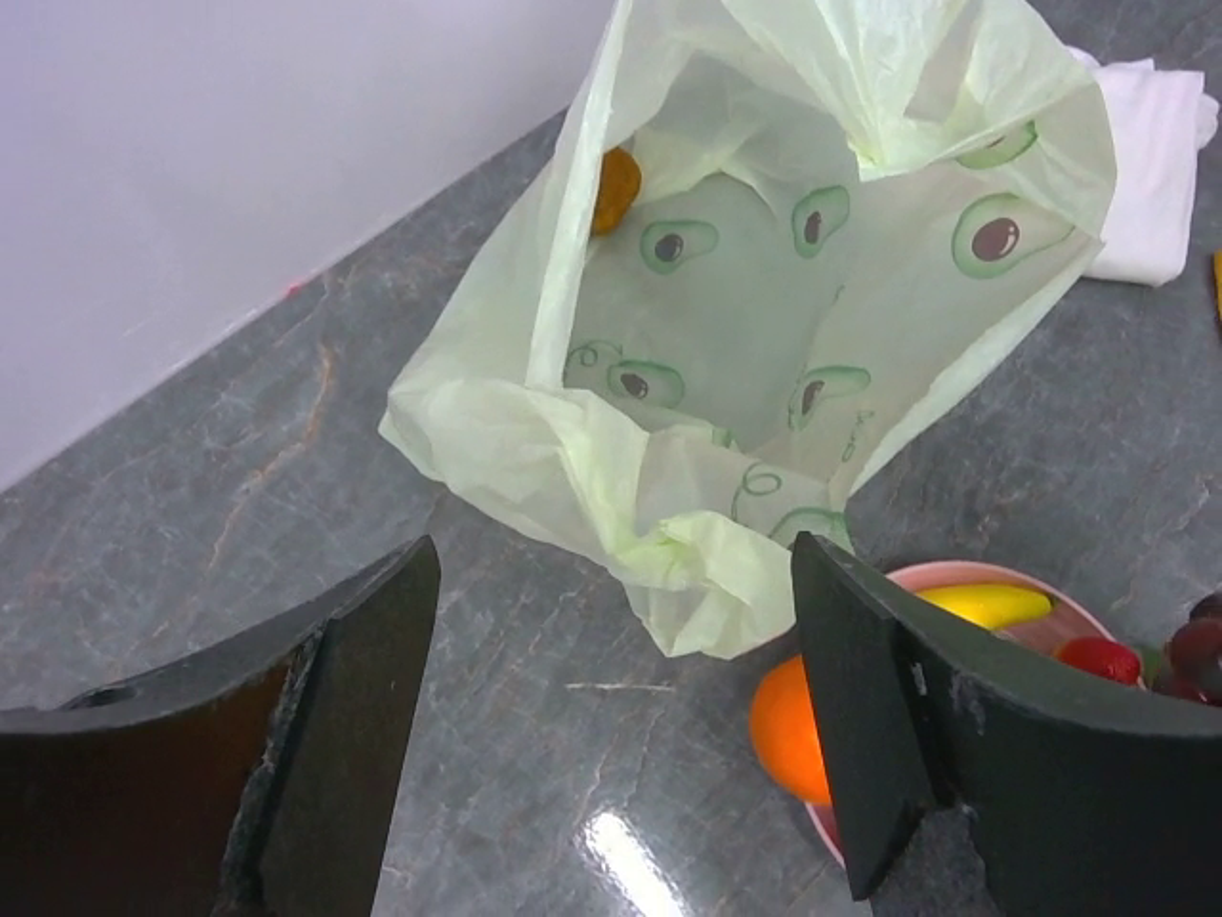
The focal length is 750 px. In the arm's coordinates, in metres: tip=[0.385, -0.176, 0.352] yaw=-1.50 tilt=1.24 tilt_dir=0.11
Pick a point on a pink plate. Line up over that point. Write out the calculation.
Pink plate: pixel (1072, 621)
Spot straight below the gripper: (690, 682)
Offset right in the picture ≈ 0.223 m
Offset up in the picture ≈ 0.027 m
Picture right, in the arm's axes = (cos(yaw), sin(yaw)) = (cos(-1.50), sin(-1.50)) = (0.071, -0.997)
Picture up, in the arm's axes = (-sin(yaw), cos(yaw)) = (0.997, 0.071)
Move = offset right × picture right + offset up × picture up = 0.223 × (0.071, -0.997) + 0.027 × (0.997, 0.071) = (0.043, -0.220) m
New position = tip + move = (0.385, -0.176) + (0.043, -0.220) = (0.428, -0.396) m
Length of the move = √(0.043² + (-0.220)²) = 0.224 m
Lined up before the move (within 0.02 m)? 0.224 ≥ 0.02, so no
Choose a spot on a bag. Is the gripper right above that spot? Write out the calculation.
Bag: pixel (655, 386)
Spot straight below the gripper: (690, 682)
Offset right in the picture ≈ -0.016 m
Offset up in the picture ≈ 0.197 m
Picture right, in the arm's axes = (cos(yaw), sin(yaw)) = (cos(-1.50), sin(-1.50)) = (0.071, -0.997)
Picture up, in the arm's axes = (-sin(yaw), cos(yaw)) = (0.997, 0.071)
Move = offset right × picture right + offset up × picture up = -0.016 × (0.071, -0.997) + 0.197 × (0.997, 0.071) = (0.195, 0.030) m
New position = tip + move = (0.385, -0.176) + (0.195, 0.030) = (0.580, -0.146) m
Length of the move = √(0.195² + 0.030²) = 0.197 m
Lined up (within 0.02 m)? 0.197 ≥ 0.02, so no
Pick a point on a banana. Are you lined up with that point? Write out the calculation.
Banana: pixel (995, 606)
Spot straight below the gripper: (690, 682)
Offset right in the picture ≈ 0.176 m
Offset up in the picture ≈ 0.035 m
Picture right, in the arm's axes = (cos(yaw), sin(yaw)) = (cos(-1.50), sin(-1.50)) = (0.071, -0.997)
Picture up, in the arm's axes = (-sin(yaw), cos(yaw)) = (0.997, 0.071)
Move = offset right × picture right + offset up × picture up = 0.176 × (0.071, -0.997) + 0.035 × (0.997, 0.071) = (0.047, -0.173) m
New position = tip + move = (0.385, -0.176) + (0.047, -0.173) = (0.432, -0.349) m
Length of the move = √(0.047² + (-0.173)²) = 0.179 m
Lined up (within 0.02 m)? 0.179 ≥ 0.02, so no
